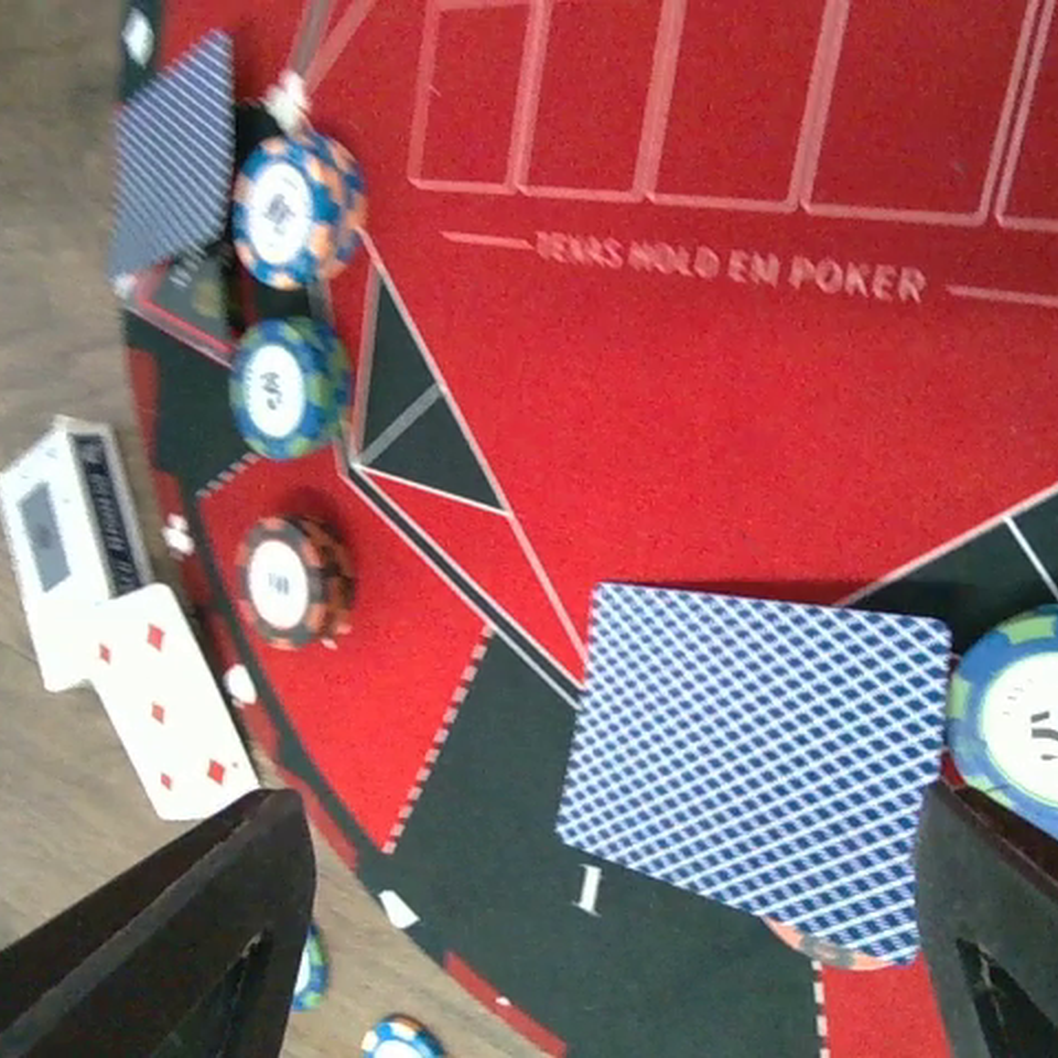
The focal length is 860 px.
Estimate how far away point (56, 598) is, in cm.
32.9
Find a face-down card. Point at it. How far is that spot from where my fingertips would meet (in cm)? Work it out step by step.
Where the fingertips would meet: pixel (611, 839), depth ≈ 9.5 cm
Face-down card: pixel (757, 761), depth ≈ 17.4 cm
Forward = object depth - fingertip depth = 17.4 - 9.5 = 7.9 cm
Right of the fingertips ≈ 3.1 cm
Down from the fingertips ≈ 1.3 cm
Distance = sqrt(forward^2 + right^2 + down^2) = sqrt(7.9^2 + 3.1^2 + 1.3^2) = 8.6 cm
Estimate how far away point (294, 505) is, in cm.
27.1
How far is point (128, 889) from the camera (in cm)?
6.5
